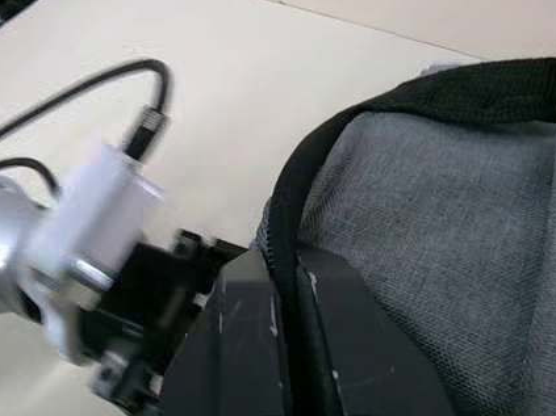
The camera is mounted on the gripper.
Question: Which is further into the scene, the spot at pixel (x=347, y=290) or the spot at pixel (x=371, y=116)?
Answer: The spot at pixel (x=371, y=116)

Question: Tell me the distance from the camera to the spot at pixel (x=535, y=319). (Unit: mm)
Answer: 87 millimeters

Question: Is the spot at pixel (x=413, y=306) more remote from the camera than the spot at pixel (x=376, y=112)? Reply YES or NO.
Answer: NO

Question: The spot at pixel (x=543, y=83) is how far from the camera in mm?
Answer: 130 millimeters

Question: Let me know the depth of the spot at pixel (x=347, y=188). (Unit: mm)
Answer: 118 millimeters

Question: Measure the straight-line distance from the spot at pixel (x=543, y=83) to the spot at pixel (x=347, y=188). (Unit: mm)
Answer: 56 millimeters

